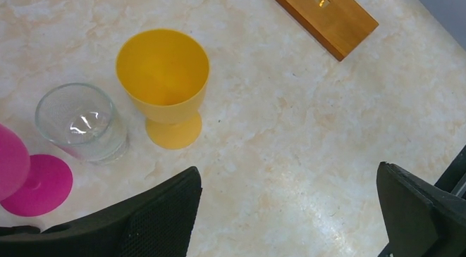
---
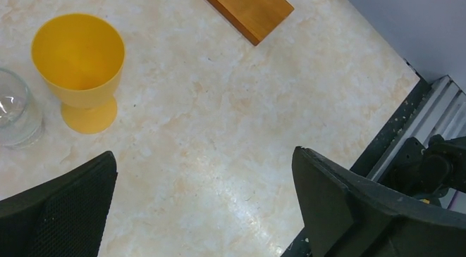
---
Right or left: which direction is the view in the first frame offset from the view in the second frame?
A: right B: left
B
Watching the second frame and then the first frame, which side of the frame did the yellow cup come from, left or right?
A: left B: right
A
